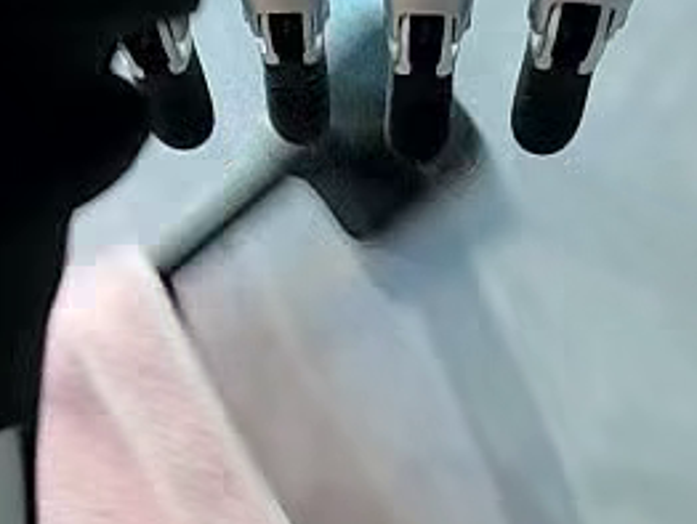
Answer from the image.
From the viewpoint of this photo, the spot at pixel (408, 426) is 35.8 cm away.
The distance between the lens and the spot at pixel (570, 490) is 33.6 cm.
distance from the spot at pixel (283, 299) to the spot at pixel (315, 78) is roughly 17.3 cm
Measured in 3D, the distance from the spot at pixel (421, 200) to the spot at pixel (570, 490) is 13.4 cm.
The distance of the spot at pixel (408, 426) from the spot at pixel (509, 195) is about 10.7 cm.
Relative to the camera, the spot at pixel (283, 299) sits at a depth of 36.8 cm.
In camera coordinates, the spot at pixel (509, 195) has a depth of 33.7 cm.
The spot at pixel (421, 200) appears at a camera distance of 35.0 cm.
